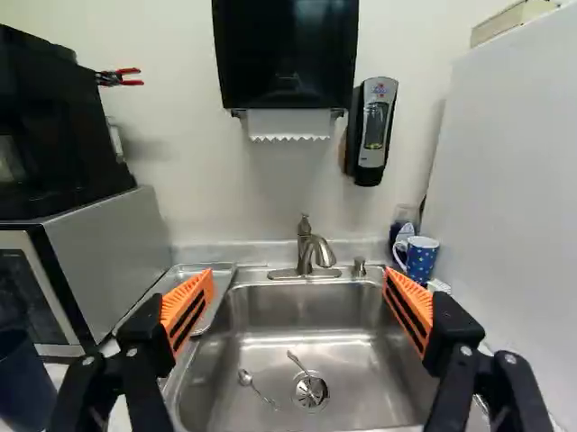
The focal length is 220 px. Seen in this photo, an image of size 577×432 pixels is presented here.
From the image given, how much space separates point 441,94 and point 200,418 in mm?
1075

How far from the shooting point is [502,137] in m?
0.451

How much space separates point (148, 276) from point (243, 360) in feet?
1.292

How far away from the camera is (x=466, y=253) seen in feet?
1.845

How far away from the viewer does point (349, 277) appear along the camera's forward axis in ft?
2.445

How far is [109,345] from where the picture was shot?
0.494 m

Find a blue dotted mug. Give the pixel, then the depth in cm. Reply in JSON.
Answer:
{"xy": [421, 260], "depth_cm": 66.5}

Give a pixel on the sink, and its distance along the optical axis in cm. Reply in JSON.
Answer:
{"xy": [361, 338], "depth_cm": 73.3}

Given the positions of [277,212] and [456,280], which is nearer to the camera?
[456,280]

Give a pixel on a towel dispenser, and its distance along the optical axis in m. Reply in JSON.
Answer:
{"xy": [284, 53], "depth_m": 0.432}

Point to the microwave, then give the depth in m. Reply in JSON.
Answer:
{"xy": [105, 253], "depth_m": 0.490}

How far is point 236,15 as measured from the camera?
1.305 feet

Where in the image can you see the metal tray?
[206, 317]

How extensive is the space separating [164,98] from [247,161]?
11.88 inches

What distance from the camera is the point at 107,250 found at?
1.633 ft

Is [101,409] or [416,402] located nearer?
[101,409]

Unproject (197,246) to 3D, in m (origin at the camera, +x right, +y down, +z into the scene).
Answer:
(-0.369, 0.078, 0.798)

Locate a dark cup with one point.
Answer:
(26,378)

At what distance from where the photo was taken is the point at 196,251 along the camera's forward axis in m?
0.803

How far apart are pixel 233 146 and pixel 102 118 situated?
1.076 ft

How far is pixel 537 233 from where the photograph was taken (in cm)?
38.6

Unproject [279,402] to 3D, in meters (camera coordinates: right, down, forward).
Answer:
(-0.049, 0.482, 0.578)

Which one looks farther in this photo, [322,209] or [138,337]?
[322,209]
